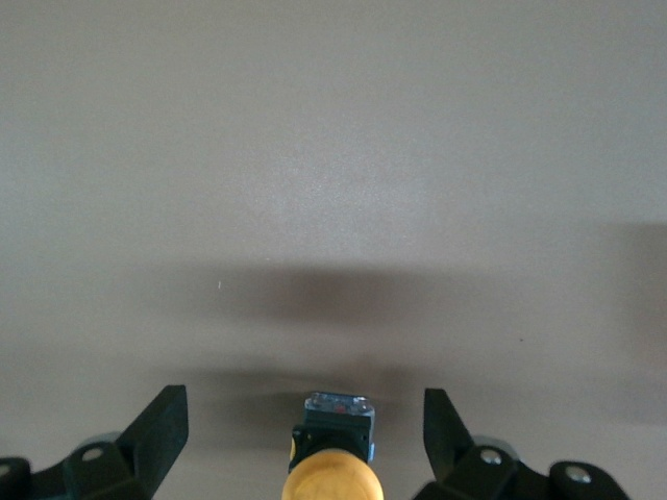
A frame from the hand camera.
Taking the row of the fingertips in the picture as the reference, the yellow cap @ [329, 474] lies below it.
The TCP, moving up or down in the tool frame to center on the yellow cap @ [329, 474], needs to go 2.2 cm down.
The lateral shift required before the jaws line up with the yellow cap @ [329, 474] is 0.8 cm right.
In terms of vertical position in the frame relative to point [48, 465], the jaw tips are further up.
